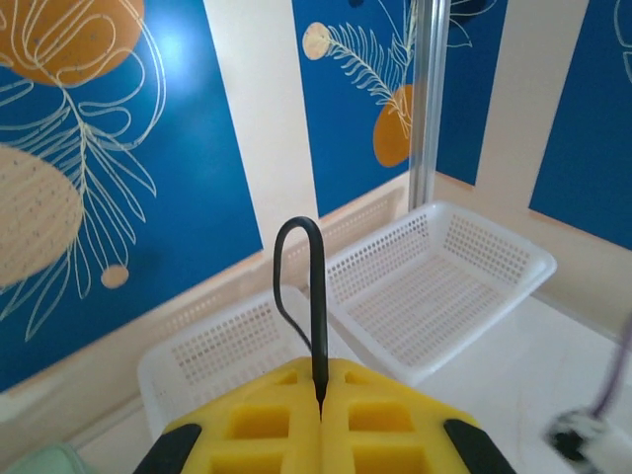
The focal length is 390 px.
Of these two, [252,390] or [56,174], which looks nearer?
[252,390]

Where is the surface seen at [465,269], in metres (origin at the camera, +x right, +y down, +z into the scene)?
(0.293, 0.064, 0.762)

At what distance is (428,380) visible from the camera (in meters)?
0.595

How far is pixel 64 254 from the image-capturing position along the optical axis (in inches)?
18.92

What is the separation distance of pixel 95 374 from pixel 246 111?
0.456 metres

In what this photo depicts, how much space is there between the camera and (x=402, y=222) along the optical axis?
0.748 metres

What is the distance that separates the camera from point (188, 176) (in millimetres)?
538

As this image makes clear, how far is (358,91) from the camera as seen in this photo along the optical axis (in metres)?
0.660

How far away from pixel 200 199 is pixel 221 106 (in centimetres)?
13.6

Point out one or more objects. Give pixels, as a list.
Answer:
- black cable (316,296)

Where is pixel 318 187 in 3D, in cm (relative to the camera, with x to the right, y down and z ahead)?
(0.3, -8.9, 70.2)

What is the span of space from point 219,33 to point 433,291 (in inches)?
21.68

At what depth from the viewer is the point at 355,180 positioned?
755mm

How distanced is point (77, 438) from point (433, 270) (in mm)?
675

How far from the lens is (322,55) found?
0.583 meters

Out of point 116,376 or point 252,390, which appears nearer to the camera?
point 252,390

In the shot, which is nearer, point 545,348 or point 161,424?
point 161,424

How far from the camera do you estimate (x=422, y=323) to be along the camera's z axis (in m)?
0.674
